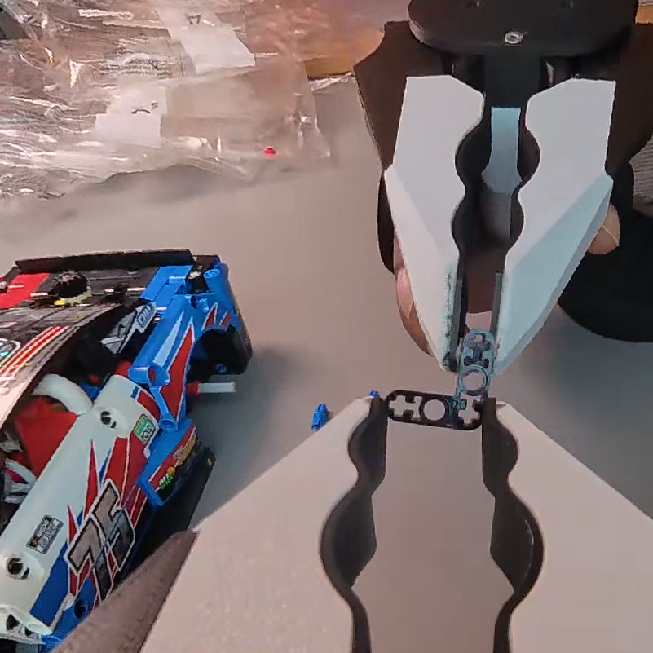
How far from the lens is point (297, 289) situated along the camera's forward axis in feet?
1.26

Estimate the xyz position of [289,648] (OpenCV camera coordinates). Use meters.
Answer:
(-0.004, 0.038, 0.072)

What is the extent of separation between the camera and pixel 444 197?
186mm

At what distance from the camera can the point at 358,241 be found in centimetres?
41.5

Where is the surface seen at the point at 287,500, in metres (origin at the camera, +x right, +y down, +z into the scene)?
(-0.005, 0.028, 0.100)

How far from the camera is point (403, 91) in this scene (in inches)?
8.63

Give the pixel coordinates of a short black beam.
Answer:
(434, 409)

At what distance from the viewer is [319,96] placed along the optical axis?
627 millimetres

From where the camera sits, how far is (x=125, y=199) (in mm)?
532

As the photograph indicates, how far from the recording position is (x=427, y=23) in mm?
232

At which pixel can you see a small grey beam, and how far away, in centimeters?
(476, 360), 15.9 centimeters

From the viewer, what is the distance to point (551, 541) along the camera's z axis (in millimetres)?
85

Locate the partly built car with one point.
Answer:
[8, 491]
